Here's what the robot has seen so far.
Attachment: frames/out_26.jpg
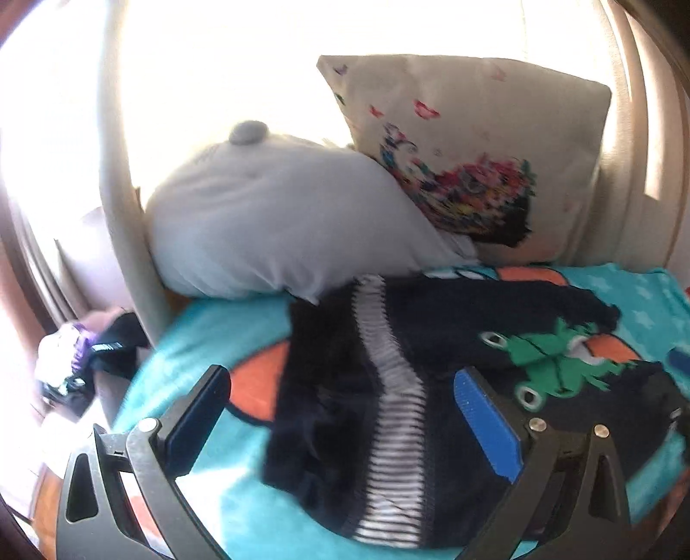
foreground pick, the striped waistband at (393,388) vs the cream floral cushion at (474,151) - The striped waistband.
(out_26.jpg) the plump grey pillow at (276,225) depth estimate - 27.8 cm.
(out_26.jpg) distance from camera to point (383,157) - 29.5 cm.
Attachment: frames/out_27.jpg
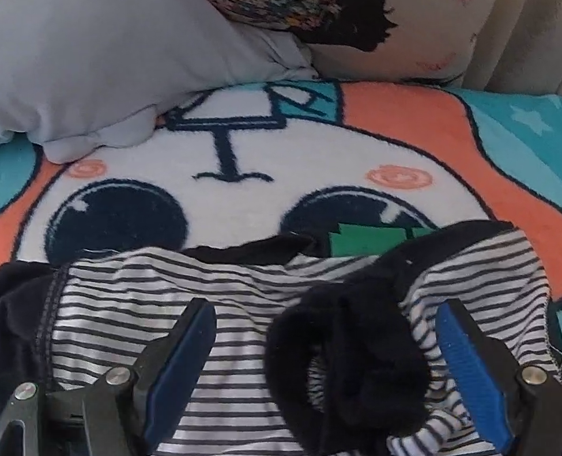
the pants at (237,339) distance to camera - 15.3 cm.
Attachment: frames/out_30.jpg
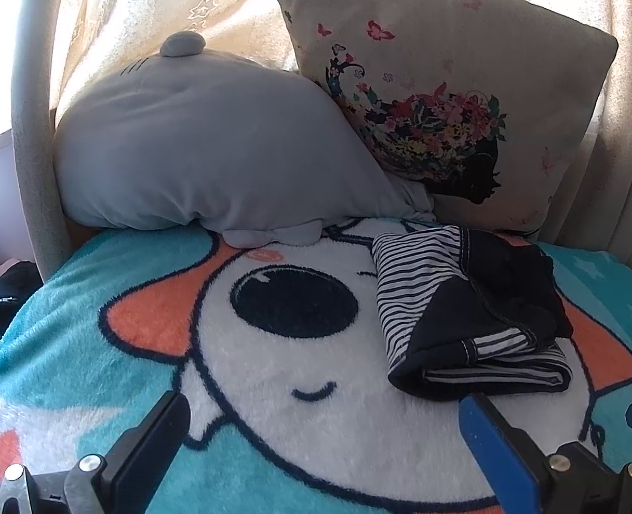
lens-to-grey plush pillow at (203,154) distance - 27.4 cm.
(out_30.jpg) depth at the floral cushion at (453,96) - 26.4 cm.
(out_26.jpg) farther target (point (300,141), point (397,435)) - Point (300,141).
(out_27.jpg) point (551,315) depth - 13.6 cm.
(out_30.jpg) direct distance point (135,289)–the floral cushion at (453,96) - 34.3 cm.
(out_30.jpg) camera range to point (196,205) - 30.0 cm.
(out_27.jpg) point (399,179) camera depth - 24.3 cm.
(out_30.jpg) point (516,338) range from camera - 16.2 cm.
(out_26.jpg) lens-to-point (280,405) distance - 18.3 cm.
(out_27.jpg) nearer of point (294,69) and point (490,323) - Point (490,323).
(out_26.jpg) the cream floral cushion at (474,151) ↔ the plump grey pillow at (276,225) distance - 23.4 cm.
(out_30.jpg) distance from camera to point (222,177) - 28.5 cm.
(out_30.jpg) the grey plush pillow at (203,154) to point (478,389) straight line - 29.4 cm.
